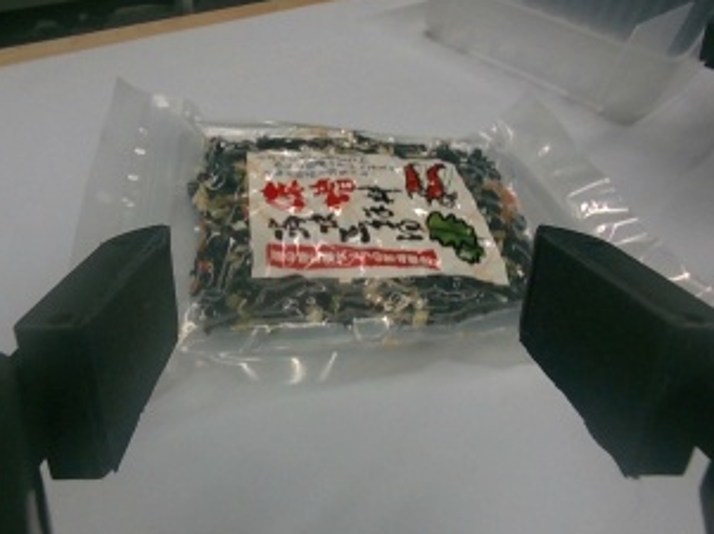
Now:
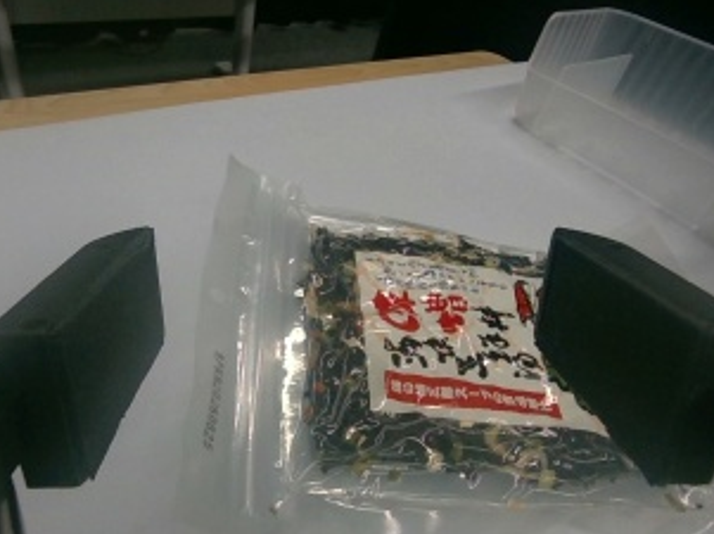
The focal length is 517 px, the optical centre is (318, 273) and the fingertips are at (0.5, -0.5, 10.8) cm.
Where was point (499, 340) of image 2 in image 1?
[383, 211]
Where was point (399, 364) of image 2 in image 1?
[282, 238]
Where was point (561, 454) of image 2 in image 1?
[433, 295]
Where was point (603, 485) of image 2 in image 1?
[474, 317]
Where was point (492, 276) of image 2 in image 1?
[383, 161]
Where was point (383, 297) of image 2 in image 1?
[272, 187]
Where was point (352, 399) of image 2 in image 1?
[235, 271]
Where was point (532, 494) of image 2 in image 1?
[405, 332]
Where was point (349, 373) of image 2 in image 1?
[234, 251]
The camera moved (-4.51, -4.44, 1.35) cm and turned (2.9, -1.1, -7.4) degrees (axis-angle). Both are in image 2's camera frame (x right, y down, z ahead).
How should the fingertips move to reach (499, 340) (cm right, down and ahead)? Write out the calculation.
Match in image 1: (383, 211)
Lens distortion: small
Without the rotation = (383, 211) rotated by (-2.9, 1.1, 7.4) degrees = (399, 247)
Parallax in x = 399 - 499 = -100 px
Pixels from centre = 399 - 318 = 81 px
Depth = (focal length · move right - pixels from centre · move ahead) / parallax = (517 · (-4.51) - 81 · 1.35) / (-100) = (-2331.67 - 109.35) / (-100) = -2441.02 / (-100) = 24.4 cm
Right of the camera = (x - centre x) · depth / focal length = (499 - 318) · 24.4 / 517 = 8.5 cm
Down from the camera = (y - centre y) · depth / focal length = (340 - 273) · 24.4 / 517 = 3.2 cm
From the fingertips = (right, down, depth) - fingertips = (8.5, 3.2, 24.4) - (0.5, -0.5, 10.8) = (8.0, 3.7, 13.6) cm
Is that point where the fingertips would close? no
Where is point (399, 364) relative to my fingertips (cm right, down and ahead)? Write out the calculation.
Match in image 1: (282, 238)
Lens distortion: small
Without the rotation = (282, 238) rotated by (-2.9, 1.1, 7.4) degrees = (295, 260)
Parallax in x = 295 - 399 = -104 px
Pixels from centre = 295 - 318 = -23 px
Depth = (focal length · move right - pixels from centre · move ahead) / parallax = (517 · (-4.51) - (-23) · 1.35) / (-104) = (-2331.67 - (-31.05)) / (-104) = -2300.62 / (-104) = 22.1 cm
Right of the camera = (x - centre x) · depth / focal length = (399 - 318) · 22.1 / 517 = 3.5 cm
Down from the camera = (y - centre y) · depth / focal length = (364 - 273) · 22.1 / 517 = 3.9 cm
From the fingertips = (right, down, depth) - fingertips = (3.5, 3.9, 22.1) - (0.5, -0.5, 10.8) = (3.0, 4.4, 11.3) cm
Is that point where the fingertips would close? no
